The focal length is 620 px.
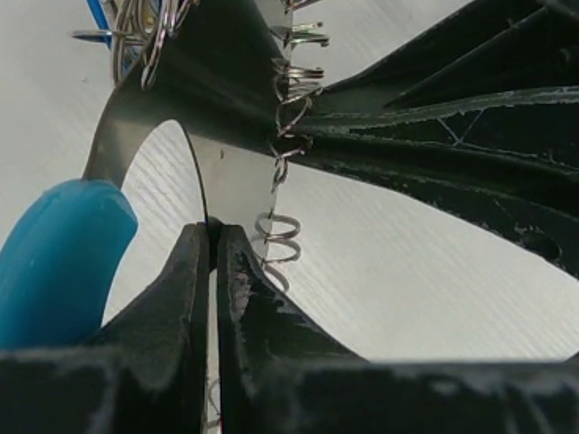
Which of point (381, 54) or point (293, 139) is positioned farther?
point (381, 54)

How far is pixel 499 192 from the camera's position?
0.152m

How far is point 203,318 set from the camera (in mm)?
91

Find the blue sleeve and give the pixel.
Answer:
[47,266]

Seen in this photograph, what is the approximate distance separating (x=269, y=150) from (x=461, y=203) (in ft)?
0.174

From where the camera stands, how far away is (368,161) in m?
0.173

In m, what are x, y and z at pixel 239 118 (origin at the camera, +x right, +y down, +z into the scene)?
(-0.013, -0.026, 0.157)

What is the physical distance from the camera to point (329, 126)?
173 mm

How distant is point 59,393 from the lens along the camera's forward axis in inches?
1.27

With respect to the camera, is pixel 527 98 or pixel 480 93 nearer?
pixel 527 98

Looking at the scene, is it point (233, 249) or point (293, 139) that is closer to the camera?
point (233, 249)

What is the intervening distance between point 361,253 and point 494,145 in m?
0.167

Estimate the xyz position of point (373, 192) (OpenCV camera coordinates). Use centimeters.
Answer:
(4.0, -1.2, 30.0)

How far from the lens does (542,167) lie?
14.3cm

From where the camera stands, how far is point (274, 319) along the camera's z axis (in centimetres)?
8.9

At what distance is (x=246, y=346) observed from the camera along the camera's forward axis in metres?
0.078
